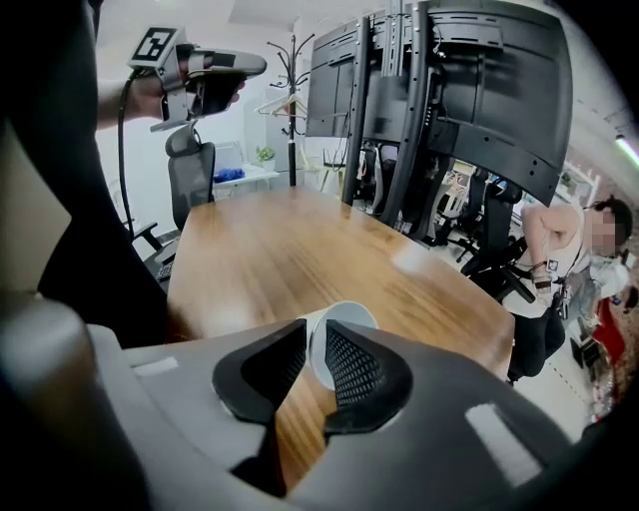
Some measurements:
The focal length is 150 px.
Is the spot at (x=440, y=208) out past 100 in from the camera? No
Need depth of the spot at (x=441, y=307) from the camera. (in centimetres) The spot at (x=441, y=307) sits about 21.9 cm away.
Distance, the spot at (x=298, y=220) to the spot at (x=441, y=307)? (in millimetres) Somewhere around 420 mm.
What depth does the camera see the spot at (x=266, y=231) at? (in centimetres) It's 39.4 cm away.
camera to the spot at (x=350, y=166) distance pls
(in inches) Maybe 20.3 in.
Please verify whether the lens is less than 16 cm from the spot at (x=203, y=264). No
